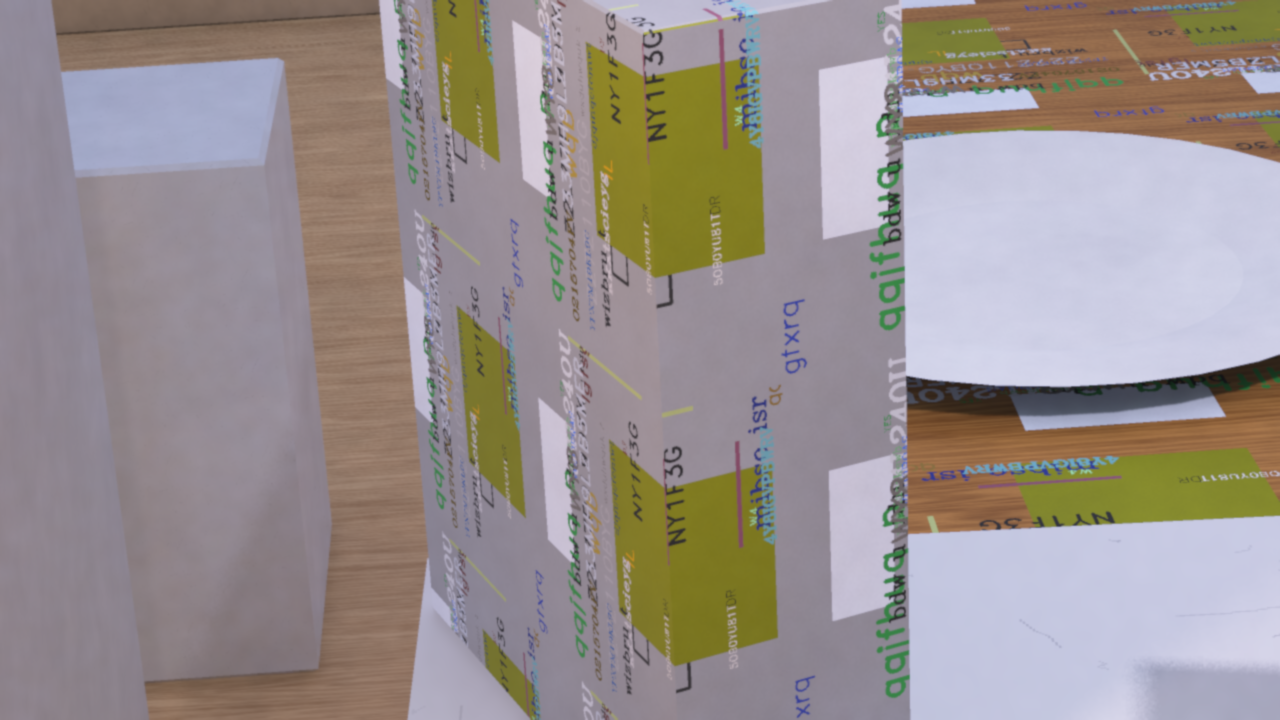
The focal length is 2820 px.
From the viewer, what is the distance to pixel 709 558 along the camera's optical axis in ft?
2.213

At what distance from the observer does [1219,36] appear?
1352 mm

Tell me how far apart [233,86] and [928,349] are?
3.816 feet

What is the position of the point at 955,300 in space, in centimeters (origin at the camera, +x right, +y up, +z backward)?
(11.8, 2.2, -105.4)

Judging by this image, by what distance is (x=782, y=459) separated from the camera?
2.210ft

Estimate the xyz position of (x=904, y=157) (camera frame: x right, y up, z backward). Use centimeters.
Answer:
(11.0, 8.5, -117.6)

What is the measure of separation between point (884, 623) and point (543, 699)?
11.7 cm

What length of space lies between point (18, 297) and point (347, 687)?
588mm

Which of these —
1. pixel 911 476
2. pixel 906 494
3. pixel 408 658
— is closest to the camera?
pixel 906 494

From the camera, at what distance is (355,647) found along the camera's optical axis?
2109 millimetres

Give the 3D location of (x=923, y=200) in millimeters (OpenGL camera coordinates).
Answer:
(115, 65, -1147)

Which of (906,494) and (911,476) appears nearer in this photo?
(906,494)

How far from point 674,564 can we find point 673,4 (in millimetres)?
134

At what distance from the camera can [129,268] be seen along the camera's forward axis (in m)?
1.941

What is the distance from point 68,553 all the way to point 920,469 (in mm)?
842

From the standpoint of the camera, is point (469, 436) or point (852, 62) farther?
point (469, 436)

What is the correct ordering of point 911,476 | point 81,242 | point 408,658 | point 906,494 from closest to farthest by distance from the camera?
point 906,494
point 911,476
point 81,242
point 408,658

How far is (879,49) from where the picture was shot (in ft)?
2.118

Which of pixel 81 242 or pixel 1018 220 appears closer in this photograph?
pixel 1018 220

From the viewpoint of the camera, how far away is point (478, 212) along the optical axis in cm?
74.1

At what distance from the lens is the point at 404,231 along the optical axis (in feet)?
2.633

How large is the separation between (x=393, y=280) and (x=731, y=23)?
2181 mm

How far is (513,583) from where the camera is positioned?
78.0 centimetres
